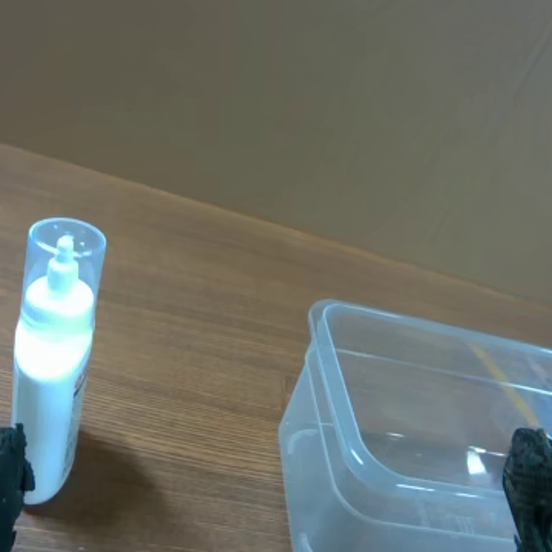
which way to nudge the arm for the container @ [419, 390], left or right My answer: right.
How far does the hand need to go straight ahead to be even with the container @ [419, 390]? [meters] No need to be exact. I'd say 0.20 meters.
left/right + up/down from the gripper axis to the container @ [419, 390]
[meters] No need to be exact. Go 0.10 meters to the right and 0.15 meters down.
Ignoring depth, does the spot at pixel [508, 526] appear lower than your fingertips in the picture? Yes.
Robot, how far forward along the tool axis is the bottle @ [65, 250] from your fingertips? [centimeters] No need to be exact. Roughly 11 centimeters.
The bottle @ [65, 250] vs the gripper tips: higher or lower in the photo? The bottle @ [65, 250] is higher in the photo.
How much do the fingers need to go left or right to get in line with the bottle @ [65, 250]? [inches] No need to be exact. It comes to 3 inches to the left.
